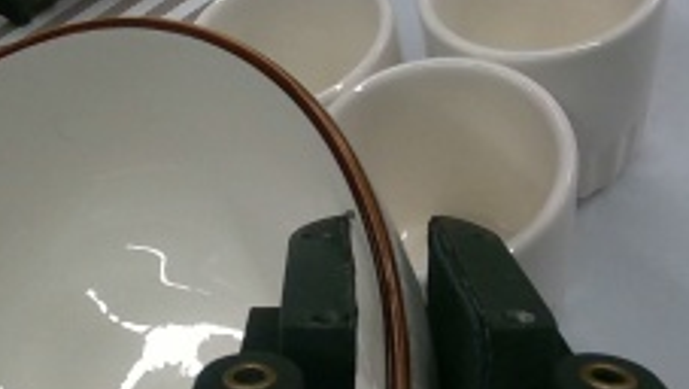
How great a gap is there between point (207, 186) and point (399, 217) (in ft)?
0.347

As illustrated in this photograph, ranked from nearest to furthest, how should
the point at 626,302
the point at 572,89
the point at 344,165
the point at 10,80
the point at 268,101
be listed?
the point at 344,165
the point at 268,101
the point at 10,80
the point at 572,89
the point at 626,302

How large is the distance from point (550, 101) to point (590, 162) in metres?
0.051

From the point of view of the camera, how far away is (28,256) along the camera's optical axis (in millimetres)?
118

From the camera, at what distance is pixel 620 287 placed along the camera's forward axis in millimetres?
192

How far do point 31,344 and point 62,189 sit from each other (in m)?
0.032

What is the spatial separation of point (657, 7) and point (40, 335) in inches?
6.11

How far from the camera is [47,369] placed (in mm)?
126

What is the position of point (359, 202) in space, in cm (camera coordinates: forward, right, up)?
(6.2, 0.1, -0.1)

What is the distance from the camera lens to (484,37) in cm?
21.2

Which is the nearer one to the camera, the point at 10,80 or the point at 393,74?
the point at 10,80

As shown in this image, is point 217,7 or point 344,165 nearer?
point 344,165

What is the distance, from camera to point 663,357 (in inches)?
7.00

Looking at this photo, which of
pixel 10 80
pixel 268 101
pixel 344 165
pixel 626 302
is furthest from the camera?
pixel 626 302

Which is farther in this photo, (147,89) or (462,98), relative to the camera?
(462,98)

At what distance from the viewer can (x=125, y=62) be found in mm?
106

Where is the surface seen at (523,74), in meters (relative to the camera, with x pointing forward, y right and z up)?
(0.161, 0.043, 0.029)

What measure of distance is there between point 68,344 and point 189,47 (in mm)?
67

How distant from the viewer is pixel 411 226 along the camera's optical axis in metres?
0.207

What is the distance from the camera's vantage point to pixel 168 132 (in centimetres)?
11.5

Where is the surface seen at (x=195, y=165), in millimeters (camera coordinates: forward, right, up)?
(114, -26, 5)

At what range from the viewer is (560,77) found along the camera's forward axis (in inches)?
6.37
